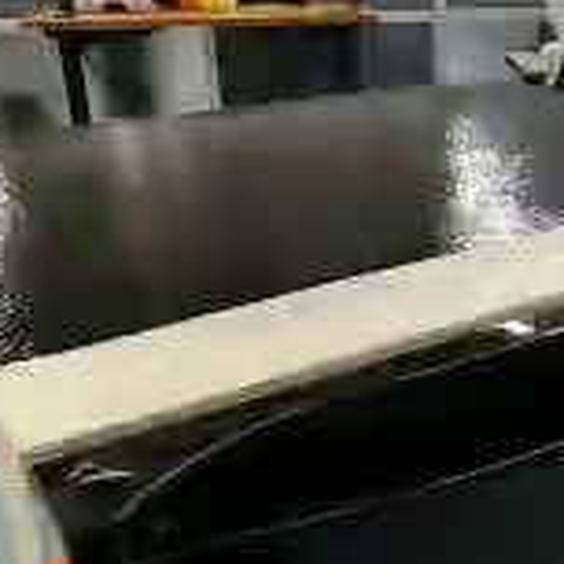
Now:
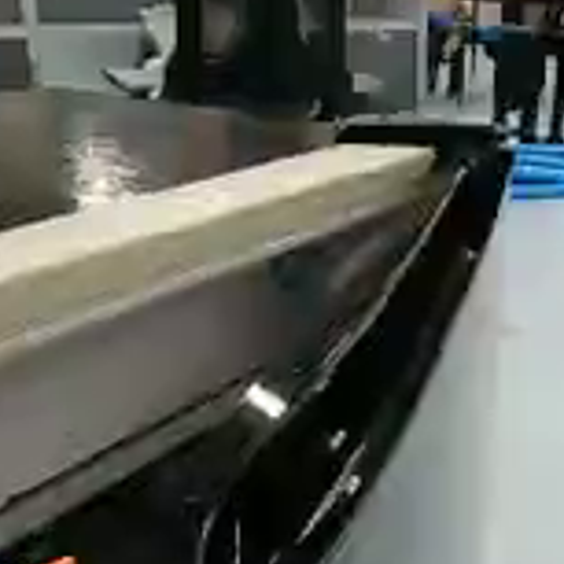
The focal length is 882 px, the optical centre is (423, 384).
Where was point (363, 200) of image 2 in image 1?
out of view
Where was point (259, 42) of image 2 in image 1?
out of view
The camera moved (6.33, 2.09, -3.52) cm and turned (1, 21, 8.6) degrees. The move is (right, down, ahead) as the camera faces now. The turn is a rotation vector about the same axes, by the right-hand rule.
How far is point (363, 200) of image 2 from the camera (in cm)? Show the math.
Match in image 1: out of view, so can't triangulate
Depth: about 45.7 cm
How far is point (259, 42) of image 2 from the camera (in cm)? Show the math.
Match in image 1: out of view, so can't triangulate
Depth: about 191.1 cm
